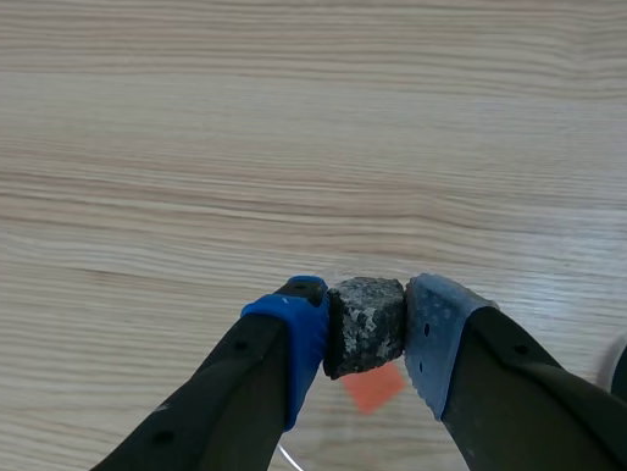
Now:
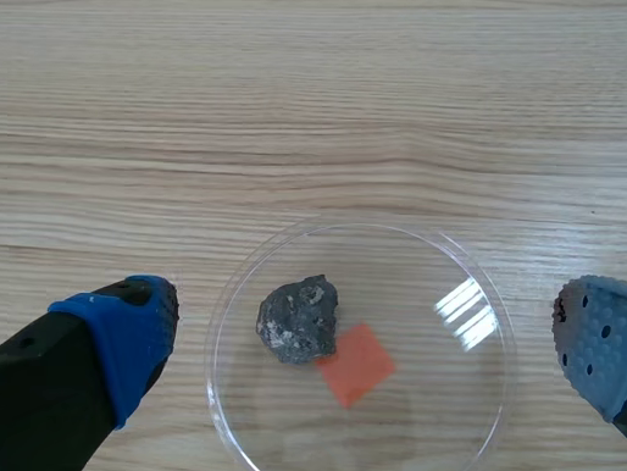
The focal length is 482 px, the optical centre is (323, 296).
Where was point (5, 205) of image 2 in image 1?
[93, 237]
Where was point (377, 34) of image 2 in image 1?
[398, 113]
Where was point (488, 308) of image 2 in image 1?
hidden
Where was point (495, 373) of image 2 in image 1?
hidden
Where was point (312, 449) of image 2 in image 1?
[334, 444]
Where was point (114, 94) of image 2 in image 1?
[183, 151]
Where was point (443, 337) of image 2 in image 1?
hidden
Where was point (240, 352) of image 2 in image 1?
hidden
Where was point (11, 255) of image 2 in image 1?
[97, 278]
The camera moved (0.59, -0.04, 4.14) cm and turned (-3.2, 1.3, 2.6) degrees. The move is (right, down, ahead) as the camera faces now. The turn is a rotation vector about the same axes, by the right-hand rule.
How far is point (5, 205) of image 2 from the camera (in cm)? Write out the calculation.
Match in image 1: (93, 237)
Lens distortion: small
Without the rotation = (93, 237) rotated by (3.2, -1.3, -2.6) degrees = (74, 220)
Disparity in x = 74 - 5 = 69 px
Pixels from centre = 74 - 323 = -249 px
Depth = (focal length * move right - pixels from centre * move ahead) / disparity = (482 * 0.59 - (-249) * 4.14) / 69 = (284.38 - (-1030.86)) / 69 = 1315.24 / 69 = 19.1 cm
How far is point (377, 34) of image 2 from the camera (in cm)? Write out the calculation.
Match in image 1: (398, 113)
Lens distortion: small
Without the rotation = (398, 113) rotated by (3.2, -1.3, -2.6) degrees = (379, 79)
Disparity in y = 79 - 34 = 45 px
Pixels from centre = 79 - 296 = -217 px
Depth = (focal length * move down - pixels from centre * move ahead) / disparity = (482 * (-0.04) - (-217) * 4.14) / 45 = (-19.28 - (-898.38)) / 45 = 879.1 / 45 = 19.5 cm
